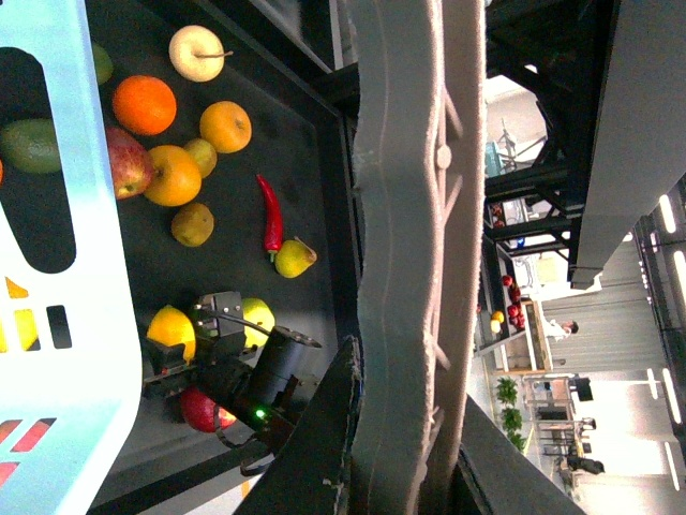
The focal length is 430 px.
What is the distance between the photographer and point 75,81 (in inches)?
8.18

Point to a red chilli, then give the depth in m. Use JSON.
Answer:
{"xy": [269, 214], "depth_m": 0.791}

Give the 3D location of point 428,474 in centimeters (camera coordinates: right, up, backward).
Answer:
(1.4, -3.4, -6.7)

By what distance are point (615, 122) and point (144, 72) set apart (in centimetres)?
59.5

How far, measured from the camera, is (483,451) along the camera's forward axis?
0.216 feet

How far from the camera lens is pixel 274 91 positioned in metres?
0.88

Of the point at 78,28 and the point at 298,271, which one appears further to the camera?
the point at 298,271

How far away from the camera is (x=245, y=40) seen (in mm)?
741

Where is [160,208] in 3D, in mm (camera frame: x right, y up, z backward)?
(-253, 74, -592)

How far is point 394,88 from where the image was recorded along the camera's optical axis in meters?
0.06

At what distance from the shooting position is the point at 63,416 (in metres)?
0.22

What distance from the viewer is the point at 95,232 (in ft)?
0.74

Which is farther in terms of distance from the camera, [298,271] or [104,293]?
[298,271]

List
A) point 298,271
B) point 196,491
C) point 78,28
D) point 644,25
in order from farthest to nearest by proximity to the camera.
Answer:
point 298,271 > point 196,491 > point 644,25 > point 78,28

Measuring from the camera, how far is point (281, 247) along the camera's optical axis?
0.80 m

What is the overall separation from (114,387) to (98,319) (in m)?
0.04

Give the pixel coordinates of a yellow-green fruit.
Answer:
(257, 319)

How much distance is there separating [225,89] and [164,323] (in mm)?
448

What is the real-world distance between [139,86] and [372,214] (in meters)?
0.58
